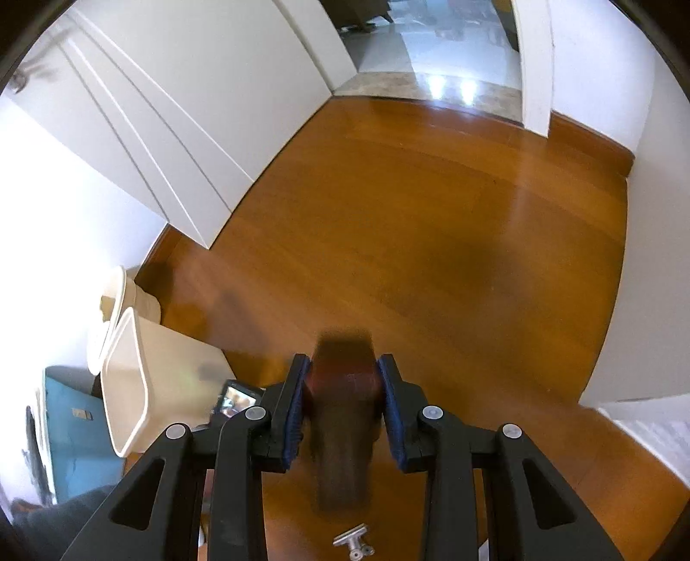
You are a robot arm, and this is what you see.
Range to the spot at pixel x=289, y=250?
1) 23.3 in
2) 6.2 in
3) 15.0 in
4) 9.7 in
1)

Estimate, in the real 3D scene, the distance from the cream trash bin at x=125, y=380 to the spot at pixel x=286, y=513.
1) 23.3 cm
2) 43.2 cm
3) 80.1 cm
2)

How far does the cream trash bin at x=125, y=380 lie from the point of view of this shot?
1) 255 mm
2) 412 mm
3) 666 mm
2)

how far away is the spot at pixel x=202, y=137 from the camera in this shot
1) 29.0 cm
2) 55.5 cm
2)

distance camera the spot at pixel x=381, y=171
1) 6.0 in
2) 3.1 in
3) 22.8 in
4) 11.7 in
3)

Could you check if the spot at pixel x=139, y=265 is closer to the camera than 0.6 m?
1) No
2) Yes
1)

